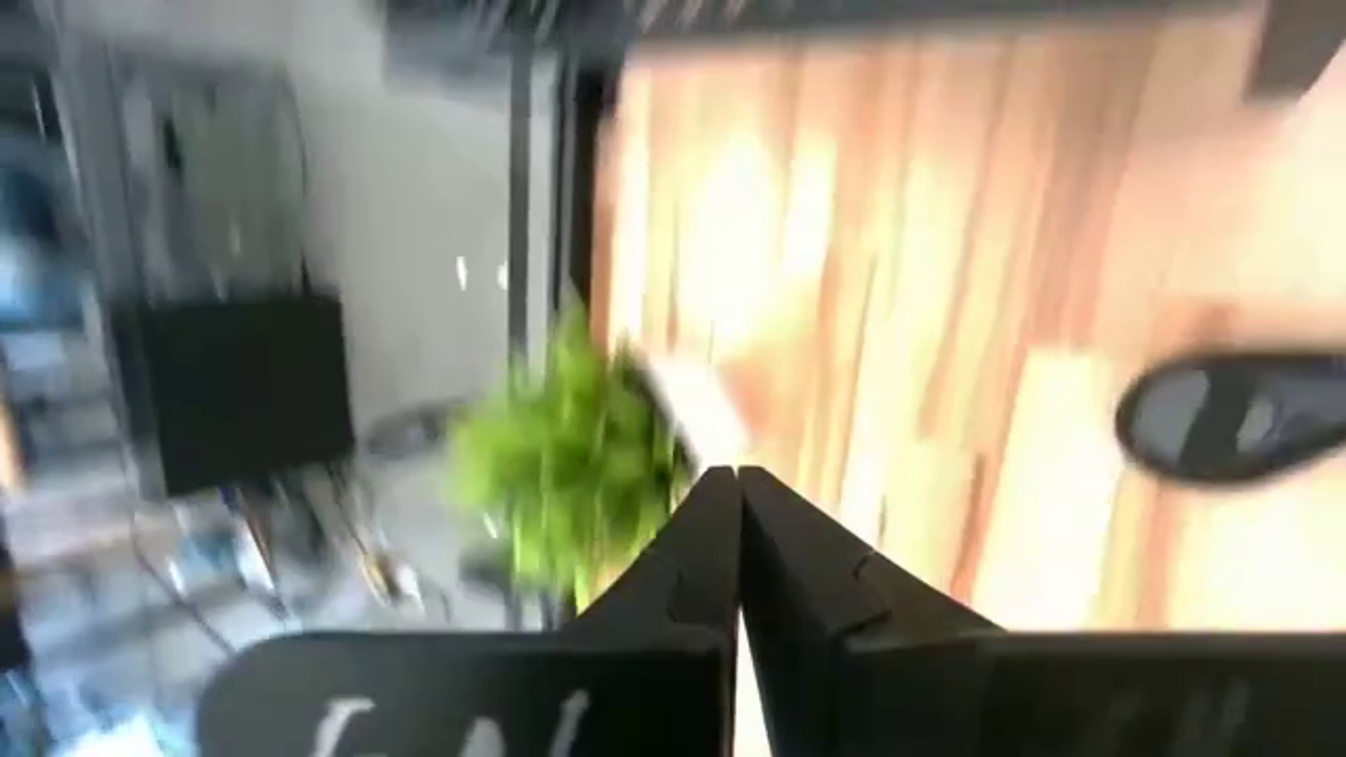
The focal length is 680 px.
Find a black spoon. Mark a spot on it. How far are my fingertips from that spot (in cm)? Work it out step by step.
Where the fingertips would meet: pixel (741, 504), depth ≈ 11.0 cm
Black spoon: pixel (1233, 417), depth ≈ 23.9 cm
Ahead = object depth − fingertip depth = 23.9 − 11.0 = 12.9 cm
Right of the fingertips ≈ 18.7 cm
Down from the fingertips ≈ -0.8 cm
Distance = √(ahead² + right² + down²) = √(12.9² + 18.7² + (-0.8)²) = 22.7 cm
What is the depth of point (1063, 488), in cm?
28.4
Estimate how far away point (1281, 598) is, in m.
0.246
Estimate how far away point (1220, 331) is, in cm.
24.4
